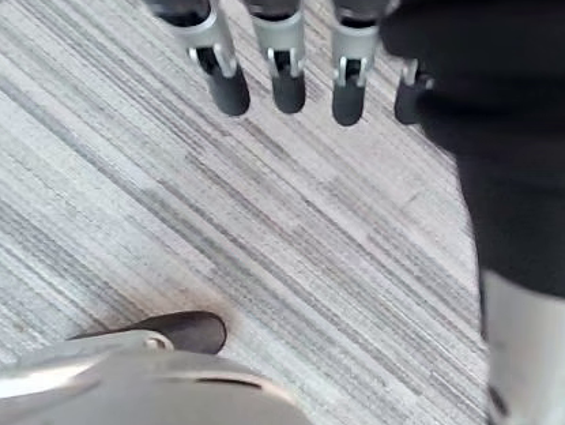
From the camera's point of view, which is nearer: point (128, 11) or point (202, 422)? point (202, 422)
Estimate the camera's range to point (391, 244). 22.1 inches
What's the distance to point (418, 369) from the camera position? 21.2 inches
